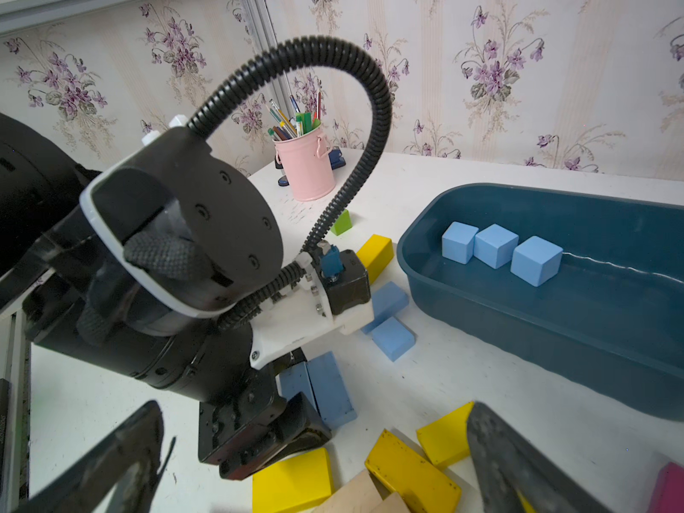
<question>Seen from the camera, which direction should I sweep my arm to get from the small blue cube located at x=538, y=255 over to the block located at x=429, y=492: right or left?</question>
<answer>left</answer>
<question>A tight bounding box around the block located at x=429, y=492 must grow to also include the small blue cube located at x=538, y=255. Which side edge has to be pushed outward, the right or left one?</question>
<answer>right</answer>
